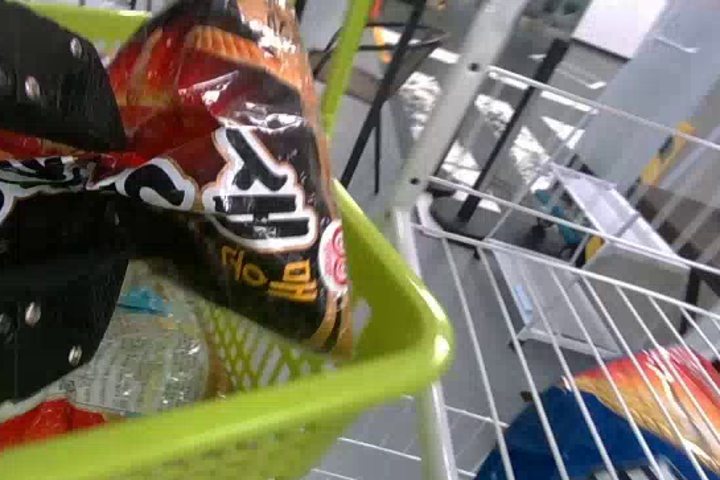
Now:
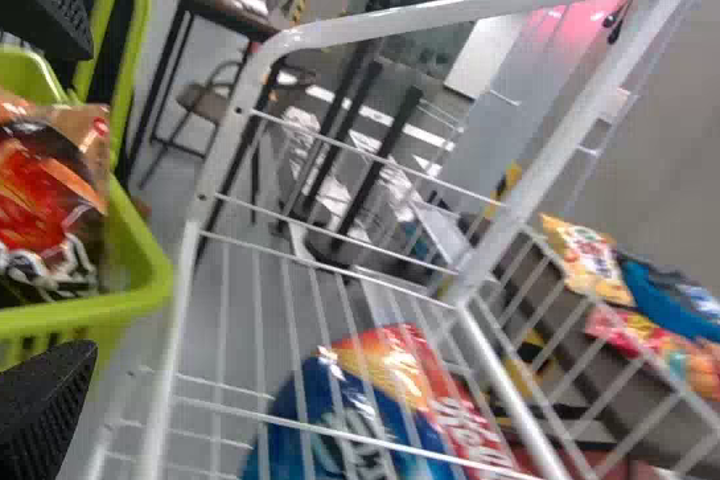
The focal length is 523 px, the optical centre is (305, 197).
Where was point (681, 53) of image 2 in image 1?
out of view
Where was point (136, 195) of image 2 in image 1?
hidden
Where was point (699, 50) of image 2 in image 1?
out of view
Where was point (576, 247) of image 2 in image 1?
out of view
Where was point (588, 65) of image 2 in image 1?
out of view
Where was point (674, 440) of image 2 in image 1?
out of view
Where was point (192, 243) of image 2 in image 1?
[410, 242]
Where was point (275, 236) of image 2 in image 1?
hidden
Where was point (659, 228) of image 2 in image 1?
out of view
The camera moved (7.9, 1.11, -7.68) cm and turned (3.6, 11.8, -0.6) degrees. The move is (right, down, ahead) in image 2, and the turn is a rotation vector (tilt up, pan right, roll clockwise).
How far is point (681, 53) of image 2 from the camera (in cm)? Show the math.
In image 1: out of view, so can't triangulate
Depth by eye ≈ 155.7 cm
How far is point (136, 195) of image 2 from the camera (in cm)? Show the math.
In image 1: hidden, so can't triangulate
Depth by eye ≈ 229.1 cm
